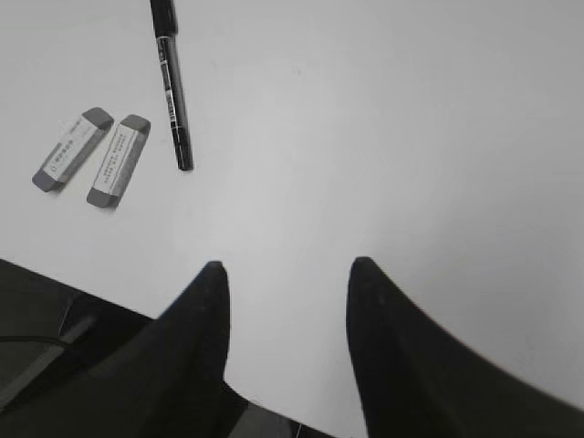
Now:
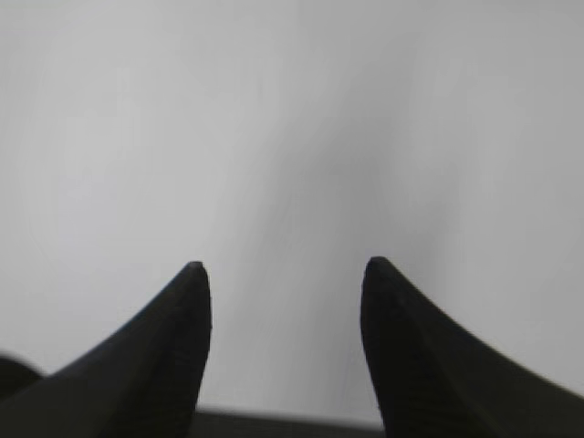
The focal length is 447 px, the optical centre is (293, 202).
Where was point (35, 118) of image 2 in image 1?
[243, 96]
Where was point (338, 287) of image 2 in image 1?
[534, 296]
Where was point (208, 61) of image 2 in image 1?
[397, 49]
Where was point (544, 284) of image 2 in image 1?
out of view
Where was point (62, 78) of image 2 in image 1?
[269, 65]
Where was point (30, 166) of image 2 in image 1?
[232, 137]
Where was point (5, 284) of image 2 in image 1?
[194, 242]
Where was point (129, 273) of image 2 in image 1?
[302, 246]
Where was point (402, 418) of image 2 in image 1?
on the gripper
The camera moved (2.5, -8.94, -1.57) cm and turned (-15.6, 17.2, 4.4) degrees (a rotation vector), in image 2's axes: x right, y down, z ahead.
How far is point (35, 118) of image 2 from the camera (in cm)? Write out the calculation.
Same point in image 1: (243, 96)
Lens distortion: small
Corrected for the turn = (243, 96) rotated by (15.6, -17.2, -4.4) degrees = (66, -53)
Shift in y = -53 - 118 = -171 px
Pixels from centre = -53 - 202 = -255 px
Depth = (focal length · move down - pixels from centre · move ahead) / shift = (447 · (-8.94) - (-255) · (-1.57)) / (-171) = (-3996.18 - 400.35) / (-171) = -4396.53 / (-171) = 25.7 cm
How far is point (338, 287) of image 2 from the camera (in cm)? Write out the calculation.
Same point in image 1: (534, 296)
Lens distortion: small
Corrected for the turn = (534, 296) rotated by (15.6, -17.2, -4.4) degrees = (380, 157)
Shift in y = 157 - 287 = -130 px
Pixels from centre = 157 - 202 = -45 px
Depth = (focal length · move down - pixels from centre · move ahead) / shift = (447 · (-8.94) - (-45) · (-1.57)) / (-130) = (-3996.18 - 70.65) / (-130) = -4066.83 / (-130) = 31.3 cm
